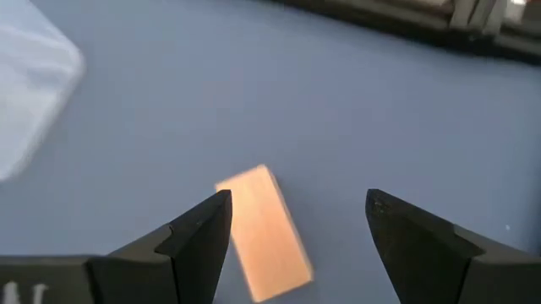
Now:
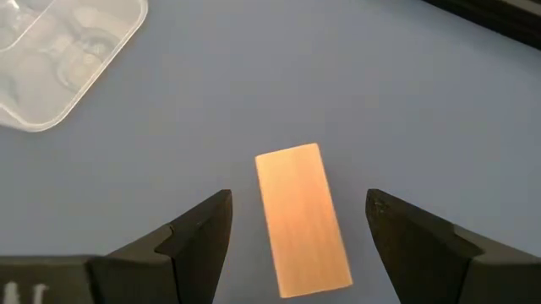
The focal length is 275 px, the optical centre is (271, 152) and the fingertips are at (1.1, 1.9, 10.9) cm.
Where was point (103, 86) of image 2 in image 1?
[51, 133]
